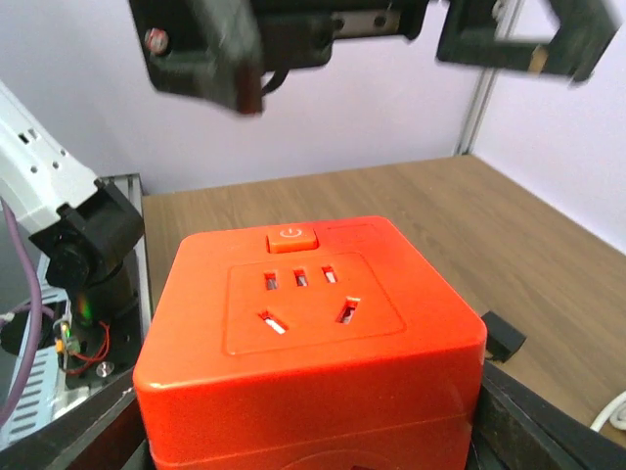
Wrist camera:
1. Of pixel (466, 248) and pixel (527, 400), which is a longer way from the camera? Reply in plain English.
Pixel (466, 248), I'd say.
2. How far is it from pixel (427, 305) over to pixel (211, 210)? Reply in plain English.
Somewhere around 58.5 centimeters.
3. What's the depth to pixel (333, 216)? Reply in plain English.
The camera is 63.1 centimeters from pixel (333, 216).
